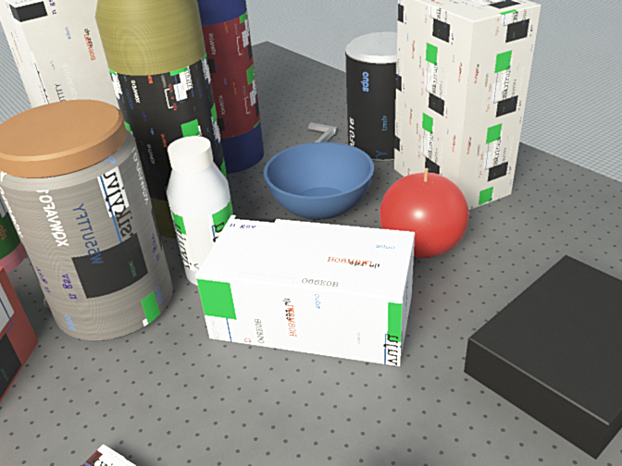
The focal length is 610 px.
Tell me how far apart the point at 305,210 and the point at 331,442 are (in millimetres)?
209

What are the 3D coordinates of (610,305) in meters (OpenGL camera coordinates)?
(0.190, -0.046, -0.390)

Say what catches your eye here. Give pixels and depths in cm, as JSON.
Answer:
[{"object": "jar", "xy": [83, 215], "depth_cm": 37.0}, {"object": "bottle", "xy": [196, 201], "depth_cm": 43.1}, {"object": "can", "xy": [372, 94], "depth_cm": 57.2}, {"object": "box", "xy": [463, 91], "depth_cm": 46.9}]

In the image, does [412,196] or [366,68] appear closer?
[412,196]

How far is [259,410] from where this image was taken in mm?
380

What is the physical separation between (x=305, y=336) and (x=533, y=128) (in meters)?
2.484

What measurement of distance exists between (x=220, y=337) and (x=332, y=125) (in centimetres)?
33.9

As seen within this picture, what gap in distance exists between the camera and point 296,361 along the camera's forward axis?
0.411m

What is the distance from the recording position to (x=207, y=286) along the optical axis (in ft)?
1.313

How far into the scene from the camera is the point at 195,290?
1.559ft

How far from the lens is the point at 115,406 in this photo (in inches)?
15.32

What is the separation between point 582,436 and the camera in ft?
1.112

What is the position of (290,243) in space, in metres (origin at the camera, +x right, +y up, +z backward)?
(-0.014, -0.007, -0.417)

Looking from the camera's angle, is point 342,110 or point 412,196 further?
point 342,110

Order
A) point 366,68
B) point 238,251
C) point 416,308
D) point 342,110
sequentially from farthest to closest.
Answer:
point 342,110 → point 366,68 → point 416,308 → point 238,251

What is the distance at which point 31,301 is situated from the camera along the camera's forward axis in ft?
1.563

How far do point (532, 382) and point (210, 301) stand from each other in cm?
20.7

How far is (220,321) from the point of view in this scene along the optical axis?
1.371ft
